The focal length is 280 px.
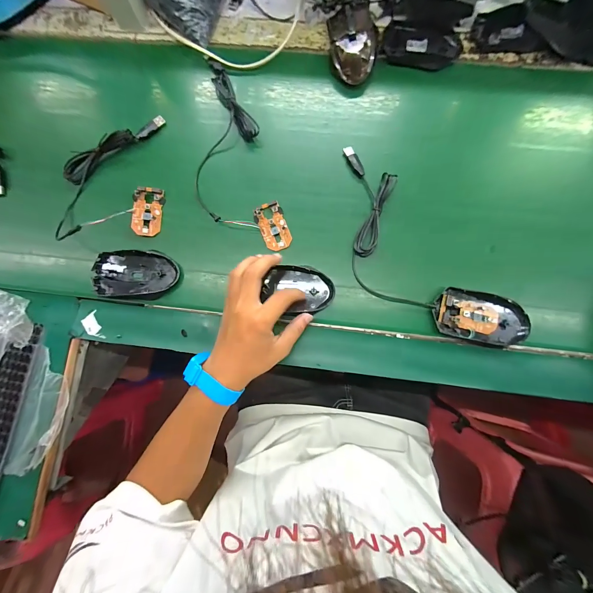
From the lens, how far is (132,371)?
2.637 ft

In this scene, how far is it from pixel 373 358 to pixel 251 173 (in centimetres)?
32.2

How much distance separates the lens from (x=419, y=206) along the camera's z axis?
0.680 meters

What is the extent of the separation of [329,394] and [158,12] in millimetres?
665

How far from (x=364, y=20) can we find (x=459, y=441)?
2.992 feet

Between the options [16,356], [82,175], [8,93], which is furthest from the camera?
[8,93]

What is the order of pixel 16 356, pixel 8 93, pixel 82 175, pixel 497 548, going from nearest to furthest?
1. pixel 16 356
2. pixel 82 175
3. pixel 8 93
4. pixel 497 548

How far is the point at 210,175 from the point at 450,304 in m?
0.371

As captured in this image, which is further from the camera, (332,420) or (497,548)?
(497,548)

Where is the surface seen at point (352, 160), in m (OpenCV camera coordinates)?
(0.077, -0.187, 0.382)

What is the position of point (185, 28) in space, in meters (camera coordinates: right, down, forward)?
(-0.164, -0.394, 0.409)

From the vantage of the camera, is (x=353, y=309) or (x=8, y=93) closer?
(x=353, y=309)

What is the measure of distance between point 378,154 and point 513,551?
898 mm

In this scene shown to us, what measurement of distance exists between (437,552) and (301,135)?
0.525m

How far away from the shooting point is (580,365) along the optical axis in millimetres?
353

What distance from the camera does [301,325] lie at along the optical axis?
0.329 meters

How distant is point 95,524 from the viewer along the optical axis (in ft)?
0.966

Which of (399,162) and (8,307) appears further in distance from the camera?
(399,162)

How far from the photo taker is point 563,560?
53.5 centimetres

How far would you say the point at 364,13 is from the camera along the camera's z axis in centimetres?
38.2

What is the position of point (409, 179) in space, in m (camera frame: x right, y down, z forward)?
(0.270, -0.279, 0.664)

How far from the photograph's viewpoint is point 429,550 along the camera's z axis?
10.91 inches

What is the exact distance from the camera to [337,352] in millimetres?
355
